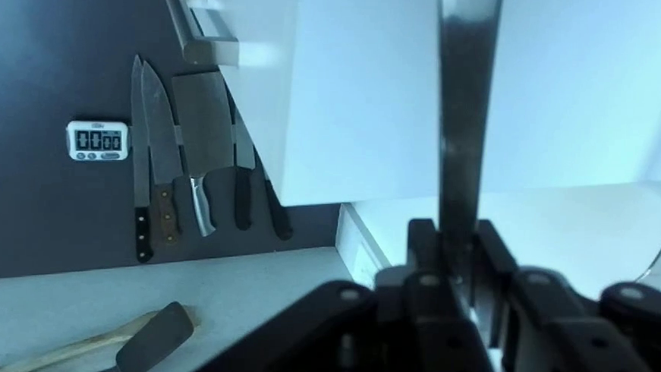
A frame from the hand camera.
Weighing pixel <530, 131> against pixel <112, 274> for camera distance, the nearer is pixel <530, 131>.
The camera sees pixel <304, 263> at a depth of 42.4 in.
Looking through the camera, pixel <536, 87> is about 11.8 in away.
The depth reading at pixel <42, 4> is 31.1 in.
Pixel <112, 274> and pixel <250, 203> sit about 10.7 in from each other.
